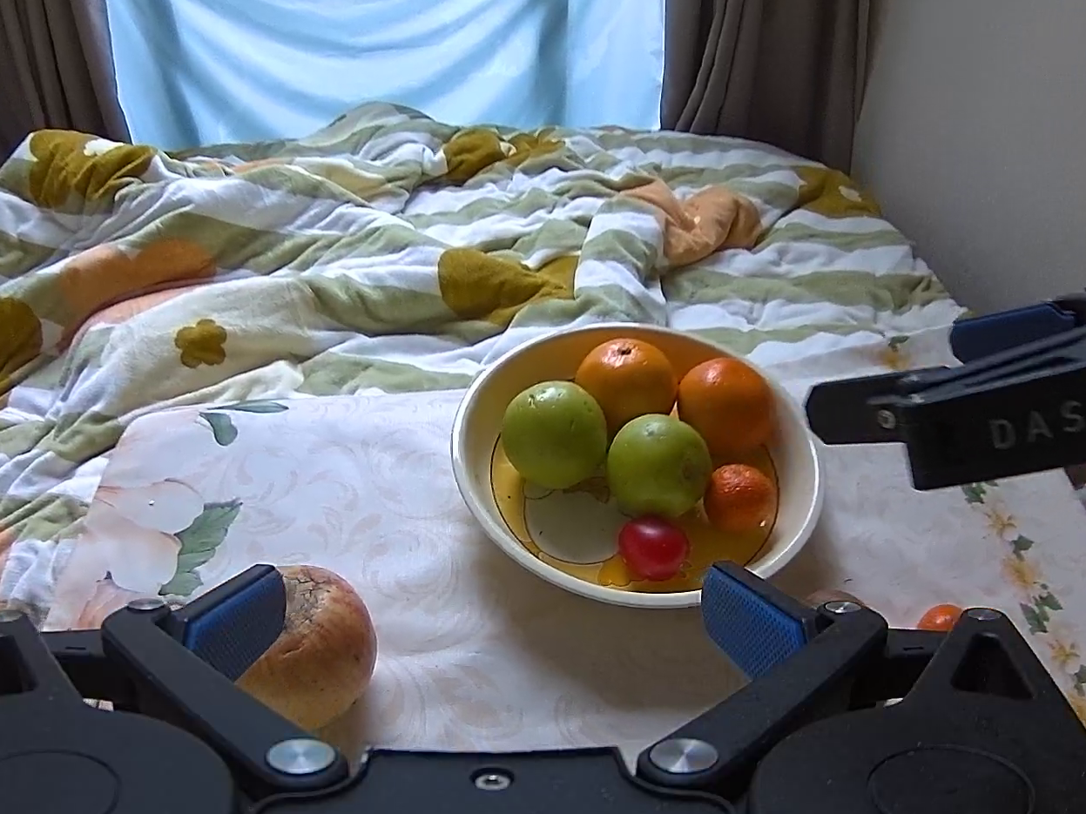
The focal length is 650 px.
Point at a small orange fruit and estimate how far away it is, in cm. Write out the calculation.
Position in the image: (742, 495)
Endpoints: (732, 535), (749, 465)
Size in the image = √((749 - 732)² + (535 - 465)²) = 72 px
Actual size ≈ 3.6 cm
Depth = focal length × actual size / size in the image = 650 × 3.6 / 72 = 32.5 cm
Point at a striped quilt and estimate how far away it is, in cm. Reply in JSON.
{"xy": [384, 252], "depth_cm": 82.5}
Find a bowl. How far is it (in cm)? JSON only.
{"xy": [558, 534], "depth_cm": 32.5}
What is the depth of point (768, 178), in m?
1.012
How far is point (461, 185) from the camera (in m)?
1.077
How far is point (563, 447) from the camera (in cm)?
31.8
